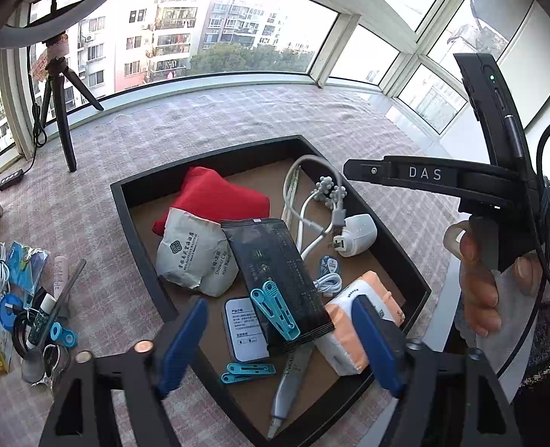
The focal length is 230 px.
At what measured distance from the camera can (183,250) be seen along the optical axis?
8.67 inches

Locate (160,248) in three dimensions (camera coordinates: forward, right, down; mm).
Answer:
(223, -121, 25)

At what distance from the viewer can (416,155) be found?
0.704 m

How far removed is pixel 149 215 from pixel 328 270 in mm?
240

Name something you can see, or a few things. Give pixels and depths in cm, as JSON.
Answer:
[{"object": "black packet", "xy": [272, 267], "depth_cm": 22.3}, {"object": "black tray", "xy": [140, 244], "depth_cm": 19.9}]

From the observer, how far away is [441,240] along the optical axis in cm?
46.2

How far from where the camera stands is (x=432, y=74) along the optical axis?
2.920ft

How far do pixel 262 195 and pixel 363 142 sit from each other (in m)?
0.424

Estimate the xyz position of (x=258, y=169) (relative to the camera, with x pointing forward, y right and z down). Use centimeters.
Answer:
(37.3, -2.8, -8.9)

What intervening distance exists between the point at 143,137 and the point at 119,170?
0.086 meters

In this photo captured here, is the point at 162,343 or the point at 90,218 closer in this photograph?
the point at 162,343

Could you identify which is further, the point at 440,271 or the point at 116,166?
the point at 440,271

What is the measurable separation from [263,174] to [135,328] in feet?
0.941

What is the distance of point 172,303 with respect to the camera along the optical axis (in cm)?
21.8

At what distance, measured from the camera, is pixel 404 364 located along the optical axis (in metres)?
0.059

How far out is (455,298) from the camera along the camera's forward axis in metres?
0.373

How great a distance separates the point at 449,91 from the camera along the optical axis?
34.11 inches

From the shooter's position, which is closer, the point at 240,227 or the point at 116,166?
the point at 240,227
